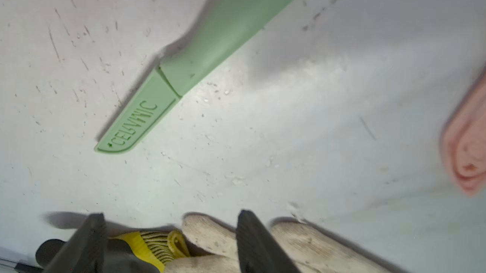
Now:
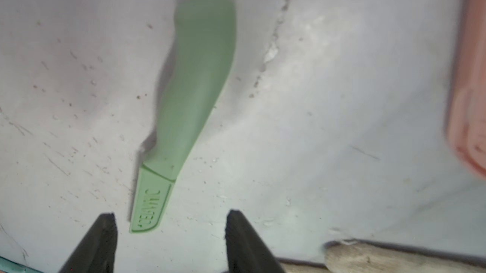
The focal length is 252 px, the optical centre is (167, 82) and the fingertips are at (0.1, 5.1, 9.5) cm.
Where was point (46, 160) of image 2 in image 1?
[45, 34]
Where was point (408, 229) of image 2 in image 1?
[356, 222]
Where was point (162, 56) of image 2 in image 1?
out of view
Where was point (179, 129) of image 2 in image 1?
[223, 33]
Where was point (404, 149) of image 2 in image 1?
[402, 134]
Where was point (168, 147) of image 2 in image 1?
[201, 49]
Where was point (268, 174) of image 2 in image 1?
[269, 124]
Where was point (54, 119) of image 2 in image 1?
out of view
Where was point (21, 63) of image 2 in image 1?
out of view
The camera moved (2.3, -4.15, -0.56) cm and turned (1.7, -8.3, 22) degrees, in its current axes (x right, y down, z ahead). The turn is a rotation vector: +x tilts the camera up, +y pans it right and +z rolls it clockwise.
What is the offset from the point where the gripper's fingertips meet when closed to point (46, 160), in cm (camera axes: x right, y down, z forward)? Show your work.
Match in image 1: (45, 34)
Lens distortion: small, but non-square pixels can throw off triangulation
Depth ≈ 15.2 cm
Right of the camera ≈ -7.3 cm
Down from the camera ≈ 4.4 cm
From the fingertips = (right, down, depth) − fingertips = (-7.3, 4.4, 15.2) − (0.1, 5.1, 9.5) = (-7.4, -0.7, 5.7) cm
Between the fingers? no
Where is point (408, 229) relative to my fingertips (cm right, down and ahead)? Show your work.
Match in image 1: (356, 222)
Lens distortion: small
Corrected for the turn = (356, 222) rotated by (-1.7, 8.3, -22) degrees = (473, 151)
Parallax in y = 151 − 229 = -78 px
Pixels from centre = 151 − 82 = 69 px
Depth = (focal length × move down − pixels from centre × move ahead) / parallax = (252 × (-4.15) − 69 × (-0.56)) / (-78) = (-1045.8 − (-38.64)) / (-78) = -1007.16 / (-78) = 12.9 cm
Right of the camera ≈ 12.4 cm
Down from the camera ≈ 7.1 cm
From the fingertips = (right, down, depth) − fingertips = (12.4, 7.1, 12.9) − (0.1, 5.1, 9.5) = (12.3, 2.0, 3.4) cm
Between the fingers? no
